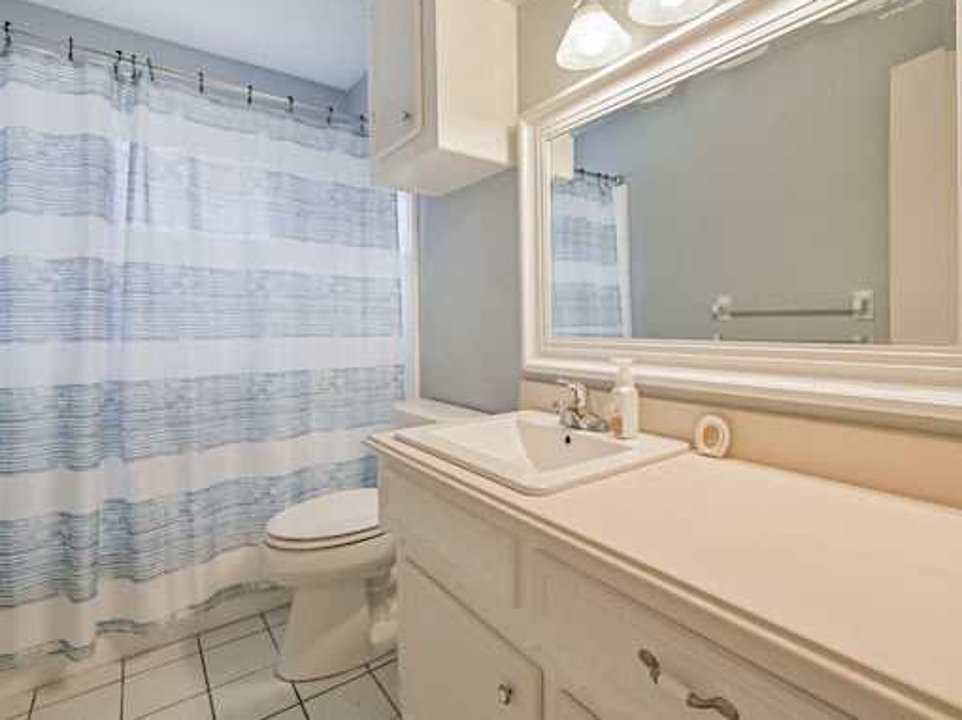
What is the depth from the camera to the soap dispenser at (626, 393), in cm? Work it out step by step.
Edges: (625, 357), (625, 439)
Actual span across the view ≈ 17.9 cm
Span in the image = 439 − 357 = 82 px
Focal length ≈ 480 px
Depth = focal length × actual span / span in the image = 480 × 17.9 / 82 = 104.8 cm
